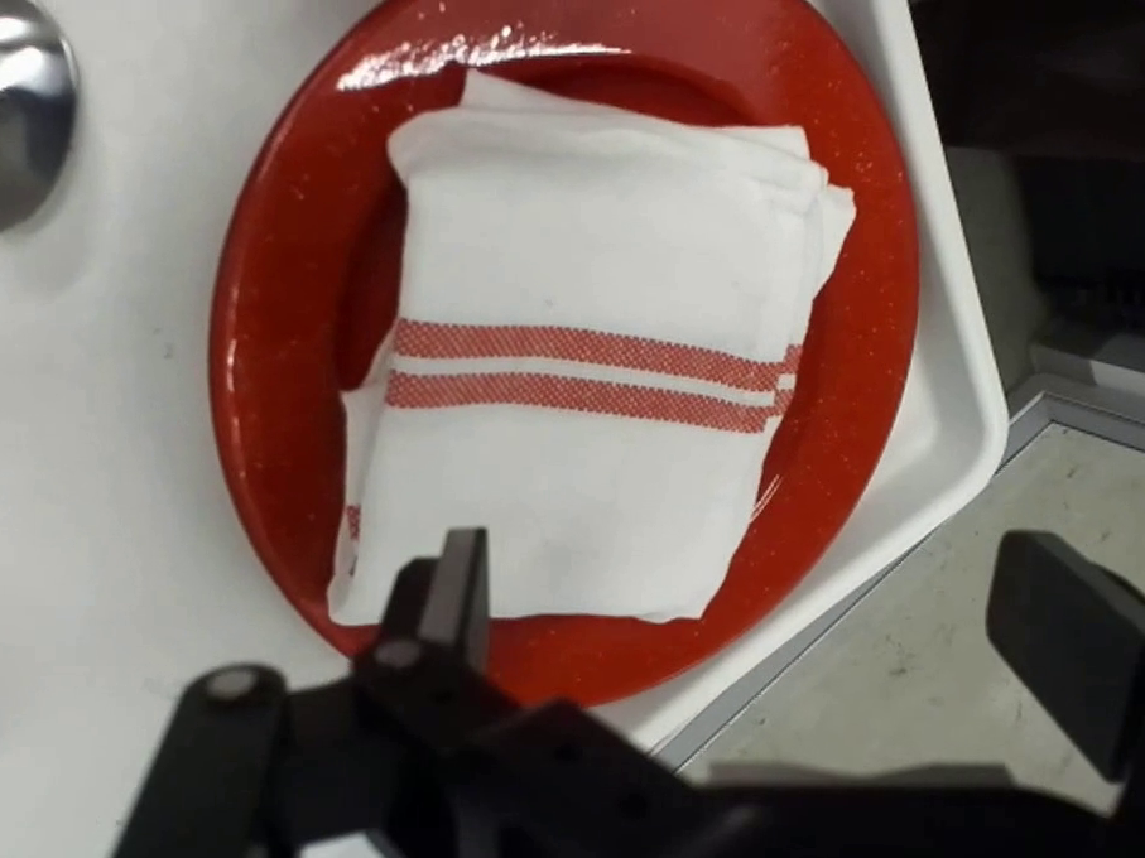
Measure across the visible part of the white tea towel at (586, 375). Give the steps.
Actual size ≈ 16.1 cm
Edges: (545, 614), (631, 114)
Size in the image = sqrt((631 - 545)^2 + (614 - 114)^2) = 507 px
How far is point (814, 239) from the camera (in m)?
0.289
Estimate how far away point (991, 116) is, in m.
1.123
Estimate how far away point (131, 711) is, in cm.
30.2
